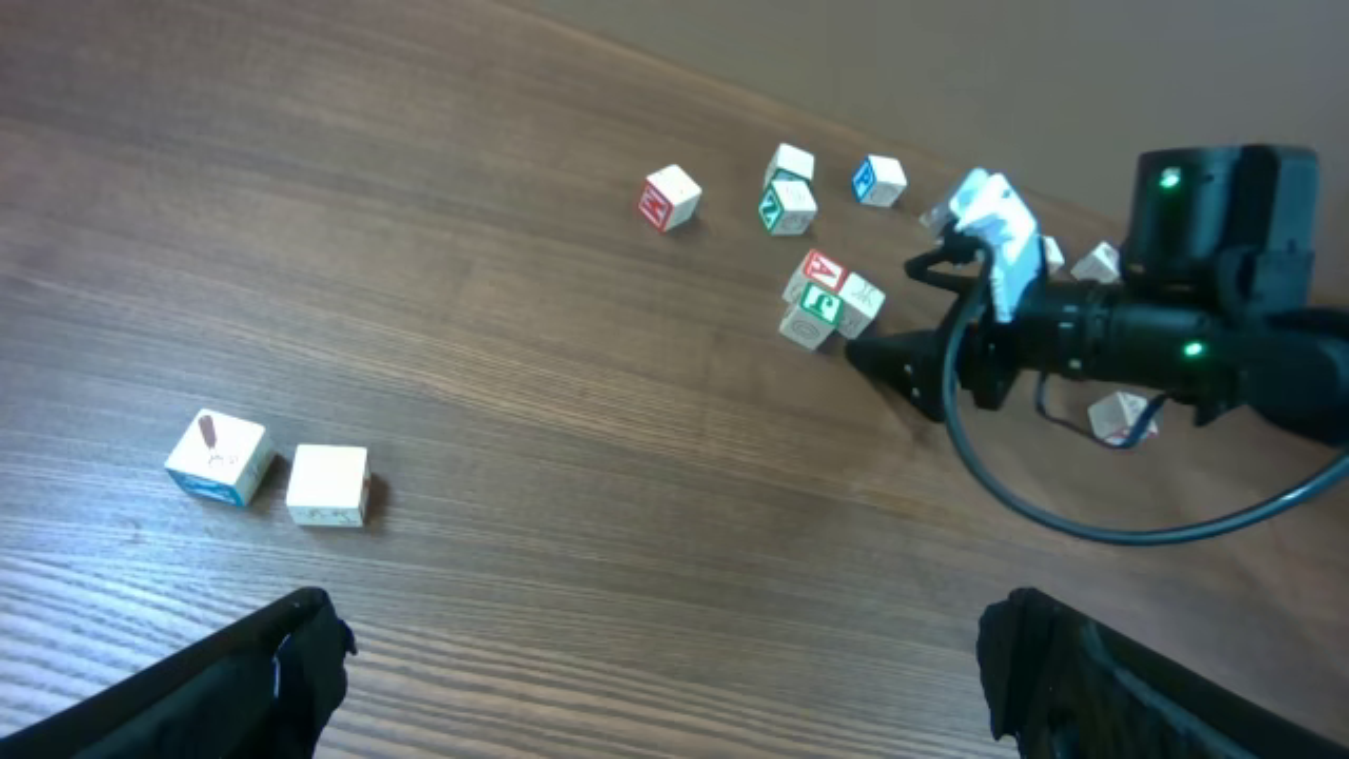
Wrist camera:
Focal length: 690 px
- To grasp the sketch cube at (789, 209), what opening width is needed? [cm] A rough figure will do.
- 4 centimetres
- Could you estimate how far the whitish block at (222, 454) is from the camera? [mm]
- 301 millimetres
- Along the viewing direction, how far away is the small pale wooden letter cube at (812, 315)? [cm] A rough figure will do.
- 46 centimetres
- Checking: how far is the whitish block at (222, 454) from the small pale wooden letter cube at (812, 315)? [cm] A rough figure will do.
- 34 centimetres
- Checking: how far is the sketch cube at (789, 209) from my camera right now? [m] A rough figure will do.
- 0.50 metres
